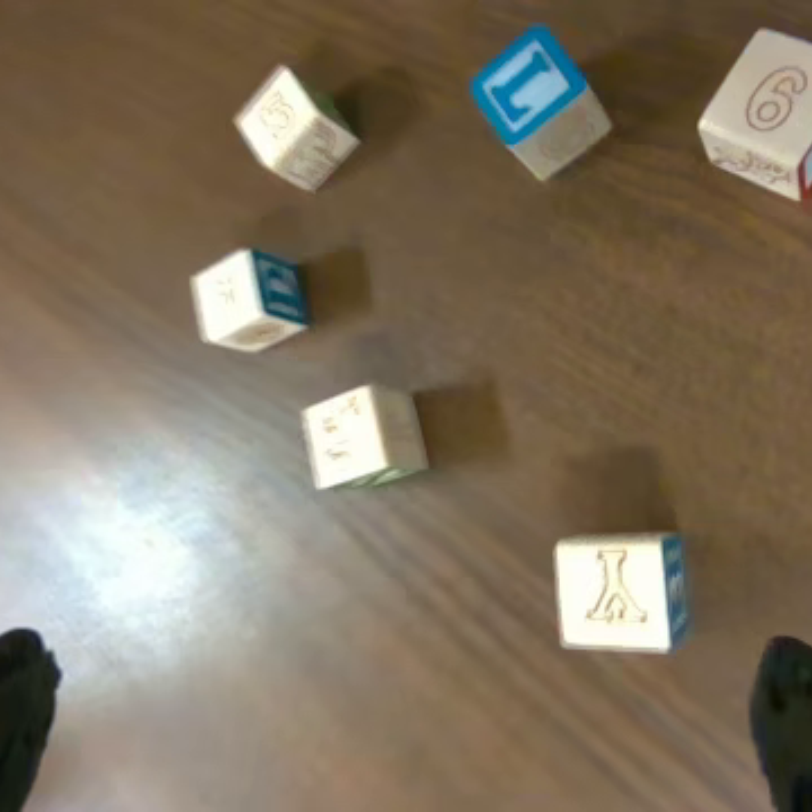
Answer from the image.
(1) Distance between end-effector fingertips and the block @ (790, 102)? Measure in centimeters.
Solution: about 18.6cm
